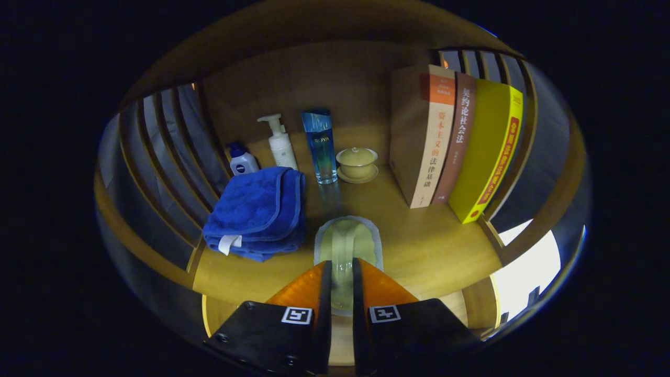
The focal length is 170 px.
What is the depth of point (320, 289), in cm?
9.1
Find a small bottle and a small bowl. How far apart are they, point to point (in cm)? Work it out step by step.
Small bottle: at (315, 117), depth: about 27.1 cm
Small bowl: at (354, 158), depth: about 33.3 cm
Offset across the image: about 10.5 cm
Depth offset = 33.3 - 27.1 = 6.2 cm
Distance = sqrt(offset across the image^2 + depth offset^2) = sqrt(10.5^2 + 6.2^2) = 12.2 cm
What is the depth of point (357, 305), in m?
0.07
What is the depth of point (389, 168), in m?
0.41
